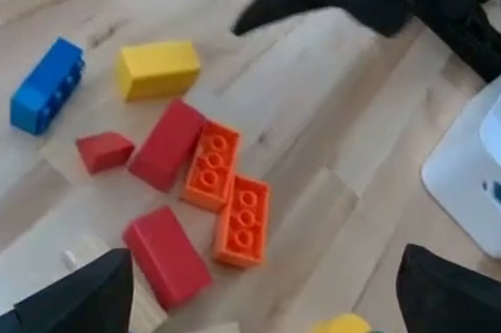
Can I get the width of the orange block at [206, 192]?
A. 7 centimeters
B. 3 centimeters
B
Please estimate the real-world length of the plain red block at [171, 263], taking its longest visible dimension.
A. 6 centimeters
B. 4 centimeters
A
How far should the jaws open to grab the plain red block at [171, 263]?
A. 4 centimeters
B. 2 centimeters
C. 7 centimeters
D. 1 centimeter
A
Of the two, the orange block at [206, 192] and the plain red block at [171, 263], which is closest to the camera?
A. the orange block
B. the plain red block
B
